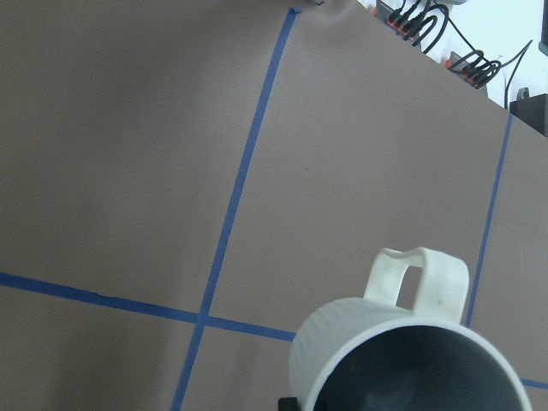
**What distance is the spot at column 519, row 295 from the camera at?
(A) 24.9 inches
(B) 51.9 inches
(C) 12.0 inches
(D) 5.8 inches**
A

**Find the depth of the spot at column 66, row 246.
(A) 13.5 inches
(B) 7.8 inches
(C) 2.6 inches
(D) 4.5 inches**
A

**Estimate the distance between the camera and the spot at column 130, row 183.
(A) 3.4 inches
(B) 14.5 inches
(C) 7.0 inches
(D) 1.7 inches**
B

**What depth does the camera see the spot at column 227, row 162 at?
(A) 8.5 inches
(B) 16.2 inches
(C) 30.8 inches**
B

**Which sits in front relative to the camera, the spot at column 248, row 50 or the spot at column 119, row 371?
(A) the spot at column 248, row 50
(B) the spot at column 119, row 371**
B

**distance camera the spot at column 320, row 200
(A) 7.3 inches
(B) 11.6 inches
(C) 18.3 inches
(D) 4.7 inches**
C

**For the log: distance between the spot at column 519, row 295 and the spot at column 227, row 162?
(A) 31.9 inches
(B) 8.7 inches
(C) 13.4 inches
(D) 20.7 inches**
D

